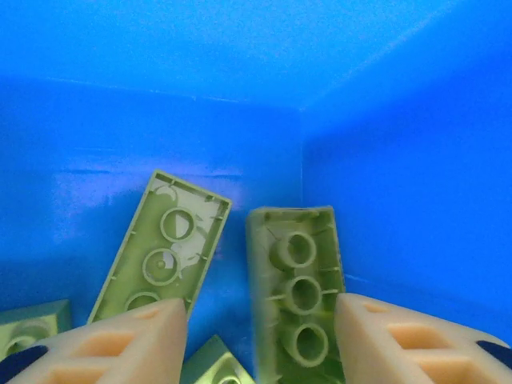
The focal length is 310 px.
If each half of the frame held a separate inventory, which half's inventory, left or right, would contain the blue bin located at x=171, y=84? Left
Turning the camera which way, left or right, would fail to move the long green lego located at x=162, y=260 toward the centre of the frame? Right
